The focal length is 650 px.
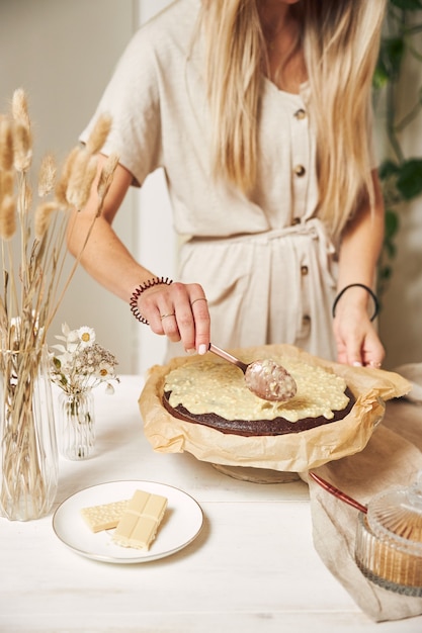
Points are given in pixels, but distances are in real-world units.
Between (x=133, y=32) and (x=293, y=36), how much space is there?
1022mm

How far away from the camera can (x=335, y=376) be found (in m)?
1.23

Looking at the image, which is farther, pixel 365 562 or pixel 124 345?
pixel 124 345

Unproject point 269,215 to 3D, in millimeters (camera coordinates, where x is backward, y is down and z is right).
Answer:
(-1712, -267, 156)

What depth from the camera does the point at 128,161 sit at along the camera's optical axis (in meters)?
1.55

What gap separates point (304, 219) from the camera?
174cm

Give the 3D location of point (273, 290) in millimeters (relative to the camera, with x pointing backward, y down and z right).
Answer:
(-1735, -69, 169)

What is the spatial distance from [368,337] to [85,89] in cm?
154

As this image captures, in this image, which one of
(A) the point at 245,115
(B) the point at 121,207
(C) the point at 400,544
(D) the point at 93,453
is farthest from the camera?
(B) the point at 121,207

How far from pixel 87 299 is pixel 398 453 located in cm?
173

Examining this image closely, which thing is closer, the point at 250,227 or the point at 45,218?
the point at 45,218

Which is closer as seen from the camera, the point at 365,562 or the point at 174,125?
the point at 365,562

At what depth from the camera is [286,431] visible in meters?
1.01

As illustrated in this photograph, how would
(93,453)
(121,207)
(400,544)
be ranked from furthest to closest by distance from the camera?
(121,207) → (93,453) → (400,544)

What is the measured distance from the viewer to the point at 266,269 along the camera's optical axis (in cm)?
171

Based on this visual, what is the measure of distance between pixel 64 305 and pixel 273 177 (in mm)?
1168

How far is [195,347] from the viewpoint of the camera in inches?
42.9

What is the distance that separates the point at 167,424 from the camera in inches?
41.4

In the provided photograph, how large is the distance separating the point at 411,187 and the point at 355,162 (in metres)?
1.11

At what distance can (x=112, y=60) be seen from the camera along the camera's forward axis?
8.29 feet

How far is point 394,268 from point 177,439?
2092 mm

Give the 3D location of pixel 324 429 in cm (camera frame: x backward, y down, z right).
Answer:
(-100, 18, 18)

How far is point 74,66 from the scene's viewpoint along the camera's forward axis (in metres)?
2.36
